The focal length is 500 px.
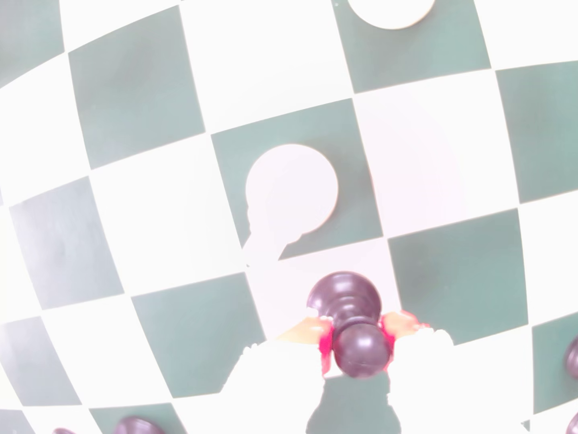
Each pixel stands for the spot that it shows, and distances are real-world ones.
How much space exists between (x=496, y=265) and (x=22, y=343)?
15.9cm

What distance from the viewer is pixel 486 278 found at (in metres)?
0.127

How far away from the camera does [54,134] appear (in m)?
0.127

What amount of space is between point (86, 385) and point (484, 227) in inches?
5.39

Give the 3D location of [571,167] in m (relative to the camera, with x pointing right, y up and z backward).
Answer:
(0.078, 0.014, -0.118)

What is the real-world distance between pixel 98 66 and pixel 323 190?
0.072 metres

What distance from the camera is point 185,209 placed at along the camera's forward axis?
0.129 metres

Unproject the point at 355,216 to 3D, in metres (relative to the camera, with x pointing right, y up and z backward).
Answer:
(0.017, 0.000, -0.126)

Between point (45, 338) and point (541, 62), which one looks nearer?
point (541, 62)

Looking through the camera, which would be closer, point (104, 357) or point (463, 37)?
point (463, 37)

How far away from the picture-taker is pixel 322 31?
116mm

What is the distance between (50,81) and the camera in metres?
0.124

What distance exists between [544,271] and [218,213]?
0.092m

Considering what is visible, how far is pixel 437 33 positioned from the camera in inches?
4.48

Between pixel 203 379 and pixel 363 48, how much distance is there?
0.104 meters

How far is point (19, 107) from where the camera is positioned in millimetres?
126

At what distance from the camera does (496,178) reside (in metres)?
0.121

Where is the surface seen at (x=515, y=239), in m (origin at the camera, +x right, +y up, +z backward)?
(0.061, -0.006, -0.124)

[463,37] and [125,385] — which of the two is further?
[125,385]

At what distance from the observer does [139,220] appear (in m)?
0.131

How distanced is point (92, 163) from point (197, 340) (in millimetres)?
59
